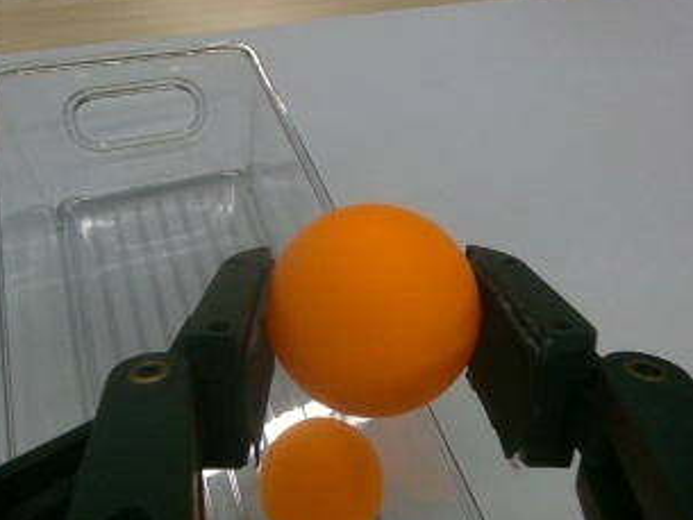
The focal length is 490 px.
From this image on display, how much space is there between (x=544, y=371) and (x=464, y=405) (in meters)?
0.157

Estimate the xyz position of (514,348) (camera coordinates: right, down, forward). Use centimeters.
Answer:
(2.3, 1.2, 6.8)

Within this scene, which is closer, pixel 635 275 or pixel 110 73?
pixel 110 73

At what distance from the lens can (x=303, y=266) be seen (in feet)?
0.251

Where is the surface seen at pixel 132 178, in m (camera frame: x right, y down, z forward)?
(-0.106, -0.041, 0.239)

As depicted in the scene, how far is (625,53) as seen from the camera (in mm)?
382

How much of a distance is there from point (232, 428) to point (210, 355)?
12 millimetres

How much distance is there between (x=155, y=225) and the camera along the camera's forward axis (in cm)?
22.9

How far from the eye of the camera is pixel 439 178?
0.279m

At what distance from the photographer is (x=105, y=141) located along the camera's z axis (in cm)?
21.4

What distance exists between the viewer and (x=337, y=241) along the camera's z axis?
75 millimetres

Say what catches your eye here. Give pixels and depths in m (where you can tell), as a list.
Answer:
- clear rectangular plastic bin (32, 269)
- round orange ping-pong ball (373, 307): 0.071 m

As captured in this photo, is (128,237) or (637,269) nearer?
(128,237)

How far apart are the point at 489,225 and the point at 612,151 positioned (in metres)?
0.116

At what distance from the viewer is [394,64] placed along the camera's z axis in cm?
32.5

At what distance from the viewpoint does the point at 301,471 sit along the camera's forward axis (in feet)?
0.510

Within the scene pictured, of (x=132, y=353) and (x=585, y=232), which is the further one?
(x=585, y=232)

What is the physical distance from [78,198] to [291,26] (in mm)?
187
